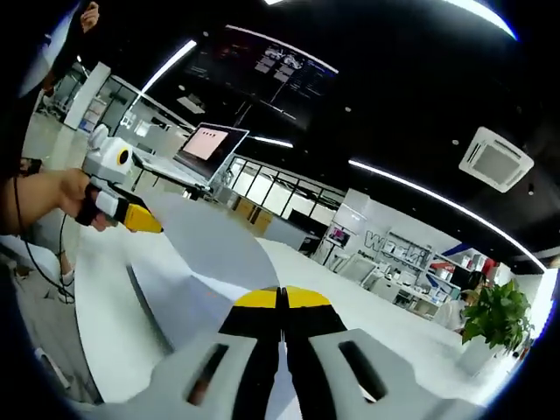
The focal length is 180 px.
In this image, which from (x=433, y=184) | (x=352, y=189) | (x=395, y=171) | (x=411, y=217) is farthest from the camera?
(x=352, y=189)

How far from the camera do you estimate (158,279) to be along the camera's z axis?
22.5cm

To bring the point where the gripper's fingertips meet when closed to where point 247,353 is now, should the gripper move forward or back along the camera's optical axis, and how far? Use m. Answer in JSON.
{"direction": "back", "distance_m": 0.077}

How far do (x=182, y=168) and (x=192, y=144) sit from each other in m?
0.136

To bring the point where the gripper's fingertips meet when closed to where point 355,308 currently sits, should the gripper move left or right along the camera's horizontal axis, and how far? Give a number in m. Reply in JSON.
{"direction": "right", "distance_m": 0.268}

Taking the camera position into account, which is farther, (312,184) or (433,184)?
(312,184)

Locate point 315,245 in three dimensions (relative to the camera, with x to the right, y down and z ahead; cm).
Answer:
(100.7, 111.3, 522.9)

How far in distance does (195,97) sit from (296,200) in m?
4.610

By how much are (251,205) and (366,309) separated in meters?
5.555

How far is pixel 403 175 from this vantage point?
313.3 cm

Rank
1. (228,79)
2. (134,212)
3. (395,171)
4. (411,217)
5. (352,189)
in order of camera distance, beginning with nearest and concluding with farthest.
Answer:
1. (134,212)
2. (228,79)
3. (395,171)
4. (411,217)
5. (352,189)

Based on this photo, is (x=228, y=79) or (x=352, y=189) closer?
(x=228, y=79)

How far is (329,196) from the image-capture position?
582.9 cm

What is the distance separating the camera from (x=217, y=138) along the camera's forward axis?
0.655m

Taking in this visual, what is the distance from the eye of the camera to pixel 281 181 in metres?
6.117

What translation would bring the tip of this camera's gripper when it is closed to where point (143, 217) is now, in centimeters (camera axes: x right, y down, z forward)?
(-16.5, -4.4, 3.8)

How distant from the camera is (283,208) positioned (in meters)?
6.017

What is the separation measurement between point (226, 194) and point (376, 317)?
6.020 m

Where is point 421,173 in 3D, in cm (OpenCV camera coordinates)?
(263.0, -62.8, 268.1)

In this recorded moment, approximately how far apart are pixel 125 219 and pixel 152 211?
0.036 metres

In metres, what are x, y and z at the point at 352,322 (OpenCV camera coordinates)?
(0.211, 0.342, 0.439)

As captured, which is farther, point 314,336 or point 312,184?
point 312,184

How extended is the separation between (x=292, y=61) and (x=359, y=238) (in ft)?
16.974

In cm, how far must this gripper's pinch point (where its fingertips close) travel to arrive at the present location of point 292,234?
491.0

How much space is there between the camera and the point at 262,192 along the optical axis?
20.182 ft

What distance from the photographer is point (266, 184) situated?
242.95 inches

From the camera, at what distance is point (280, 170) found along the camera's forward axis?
6.130 m
